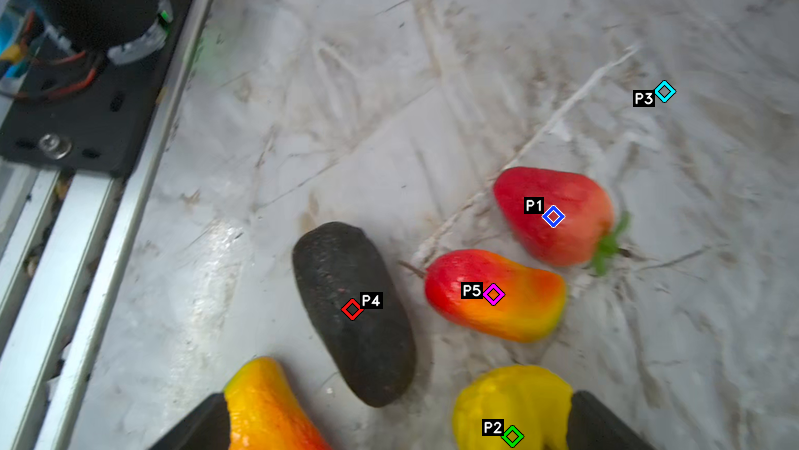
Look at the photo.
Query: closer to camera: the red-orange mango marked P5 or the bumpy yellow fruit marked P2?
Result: bumpy yellow fruit
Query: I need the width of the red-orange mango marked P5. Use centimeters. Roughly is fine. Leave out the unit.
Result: 4
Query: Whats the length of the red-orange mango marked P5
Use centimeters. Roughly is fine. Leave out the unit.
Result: 8
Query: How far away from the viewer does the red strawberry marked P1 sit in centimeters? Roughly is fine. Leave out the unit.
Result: 21
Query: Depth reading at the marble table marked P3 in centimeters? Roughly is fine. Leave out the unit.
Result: 30
